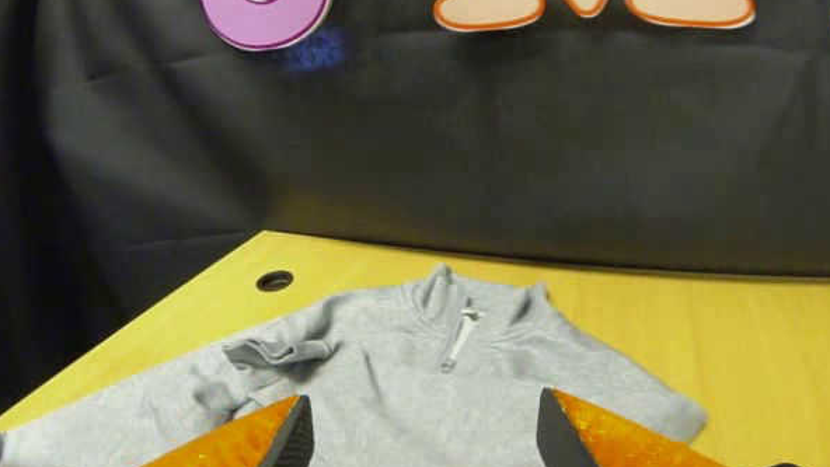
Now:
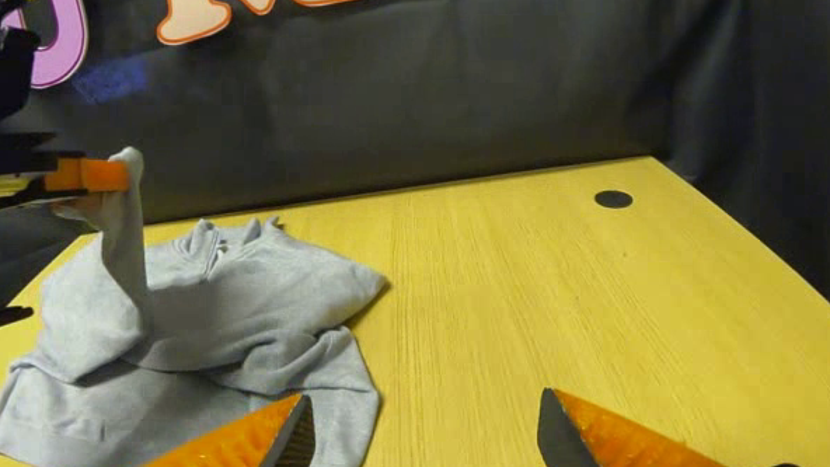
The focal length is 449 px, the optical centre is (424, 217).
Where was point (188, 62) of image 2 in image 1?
[466, 58]
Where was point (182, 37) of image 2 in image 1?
[472, 22]
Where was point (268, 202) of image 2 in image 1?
[515, 254]
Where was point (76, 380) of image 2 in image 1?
out of view
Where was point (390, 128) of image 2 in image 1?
[710, 200]
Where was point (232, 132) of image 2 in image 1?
[510, 161]
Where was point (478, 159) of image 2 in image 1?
[785, 256]
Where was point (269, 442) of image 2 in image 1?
on the gripper
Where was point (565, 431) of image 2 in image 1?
on the gripper
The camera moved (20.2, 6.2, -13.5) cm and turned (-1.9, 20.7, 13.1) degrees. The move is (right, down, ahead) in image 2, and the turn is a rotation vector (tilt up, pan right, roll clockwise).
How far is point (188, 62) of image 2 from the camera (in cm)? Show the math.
Match in image 1: (466, 58)
Lens distortion: too large to triangulate
Depth by eye ≈ 60.3 cm
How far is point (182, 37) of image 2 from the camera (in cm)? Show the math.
Match in image 1: (472, 22)
Lens distortion: too large to triangulate
Depth by eye ≈ 57.6 cm
